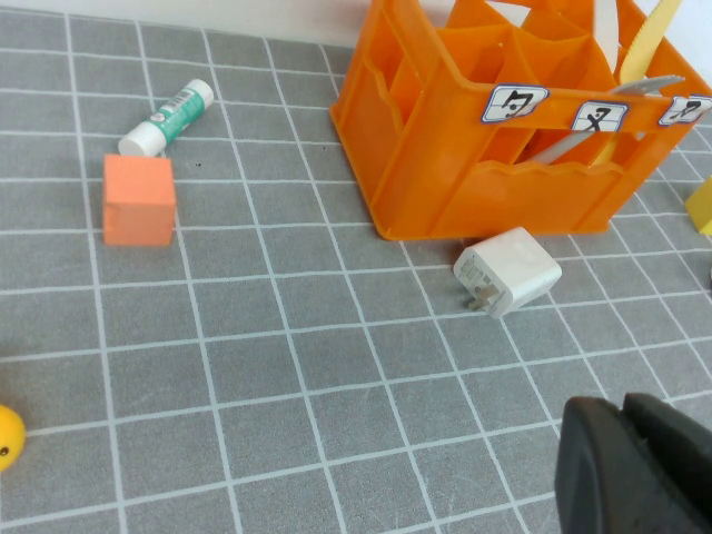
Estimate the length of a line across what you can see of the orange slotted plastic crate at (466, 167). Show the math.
Physical span ~ 21.2 cm
Edges: (333, 119), (659, 119)
Span in pixels = 659 - 333 = 326 px
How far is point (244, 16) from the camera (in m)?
0.513
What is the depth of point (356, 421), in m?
0.344
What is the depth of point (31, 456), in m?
0.287
